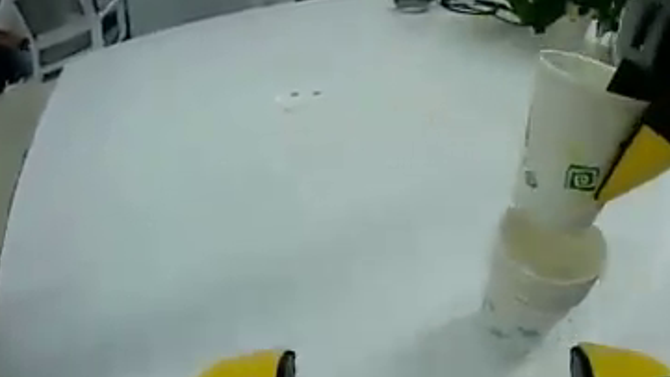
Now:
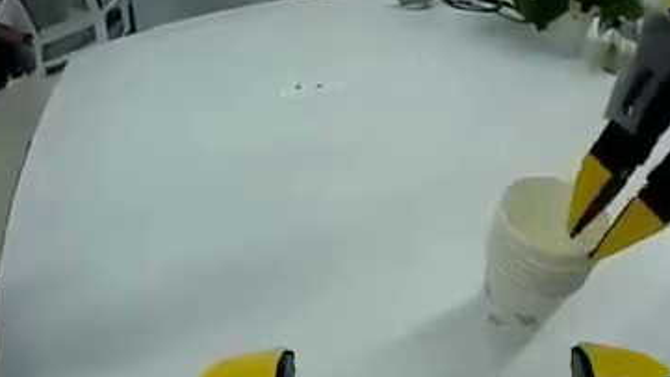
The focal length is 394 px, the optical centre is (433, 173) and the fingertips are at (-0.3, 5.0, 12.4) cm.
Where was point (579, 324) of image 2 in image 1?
[580, 332]
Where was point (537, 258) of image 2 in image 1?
[538, 272]
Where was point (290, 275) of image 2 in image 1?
[289, 284]
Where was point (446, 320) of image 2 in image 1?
[445, 331]
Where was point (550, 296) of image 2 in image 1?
[551, 309]
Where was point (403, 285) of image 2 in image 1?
[402, 295]
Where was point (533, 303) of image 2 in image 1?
[534, 316]
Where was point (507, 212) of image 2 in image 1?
[507, 226]
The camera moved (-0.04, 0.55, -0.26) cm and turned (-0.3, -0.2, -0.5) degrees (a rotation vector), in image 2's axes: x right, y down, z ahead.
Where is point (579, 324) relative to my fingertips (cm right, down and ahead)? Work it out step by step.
Same point in image 1: (580, 332)
Lens distortion: too large to triangulate
Depth ≈ 30.9 cm
Right of the camera ≈ 12.8 cm
Down from the camera ≈ 13.2 cm
Offset = (right, down, depth) − fingertips = (12.8, 13.2, 30.9) − (-0.3, 5.0, 12.4) = (13.1, 8.2, 18.5) cm
If I closed now, would that point be between the fingertips? no
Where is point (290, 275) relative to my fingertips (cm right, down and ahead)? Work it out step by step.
Same point in image 1: (289, 284)
Lens distortion: too large to triangulate
Depth ≈ 32.0 cm
Right of the camera ≈ -12.5 cm
Down from the camera ≈ 9.0 cm
Offset = (right, down, depth) − fingertips = (-12.5, 9.0, 32.0) − (-0.3, 5.0, 12.4) = (-12.2, 4.0, 19.6) cm
If I closed now, would that point be between the fingertips? no
